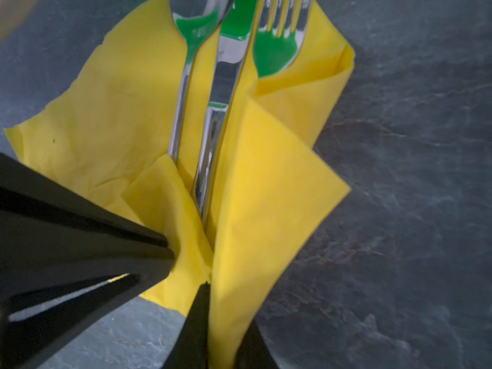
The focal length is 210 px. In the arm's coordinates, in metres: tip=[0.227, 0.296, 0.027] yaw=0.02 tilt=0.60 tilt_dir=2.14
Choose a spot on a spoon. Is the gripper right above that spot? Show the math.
Spoon: at (198, 16)
Spot straight below the gripper: (226, 282)
Error right in the image ~ -0.012 m
Error up in the image ~ 0.131 m
Image right, in the arm's axes = (cos(yaw), sin(yaw)) = (cos(0.02), sin(0.02)) = (1.000, 0.020)
Image up, in the arm's axes = (-sin(yaw), cos(yaw)) = (-0.020, 1.000)
Move = error right * image right + error up * image up = -0.012 * (1.000, 0.020) + 0.131 * (-0.020, 1.000) = (-0.015, 0.131) m
Target = tip + move = (0.227, 0.296) + (-0.015, 0.131) = (0.212, 0.427) m
Distance to move = sqrt((-0.015)**2 + 0.131**2) = 0.132 m
Lined up (within 0.02 m)? 0.132 >= 0.02, so no
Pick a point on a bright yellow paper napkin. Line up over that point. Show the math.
Bright yellow paper napkin: at (95, 142)
Spot straight below the gripper: (226, 282)
Error right in the image ~ -0.088 m
Error up in the image ~ 0.074 m
Image right, in the arm's axes = (cos(yaw), sin(yaw)) = (cos(0.02), sin(0.02)) = (1.000, 0.020)
Image up, in the arm's axes = (-sin(yaw), cos(yaw)) = (-0.020, 1.000)
Move = error right * image right + error up * image up = -0.088 * (1.000, 0.020) + 0.074 * (-0.020, 1.000) = (-0.089, 0.072) m
Target = tip + move = (0.227, 0.296) + (-0.089, 0.072) = (0.138, 0.368) m
Distance to move = sqrt((-0.089)**2 + 0.072**2) = 0.114 m
Lined up already (within 0.02 m)? 0.114 >= 0.02, so no
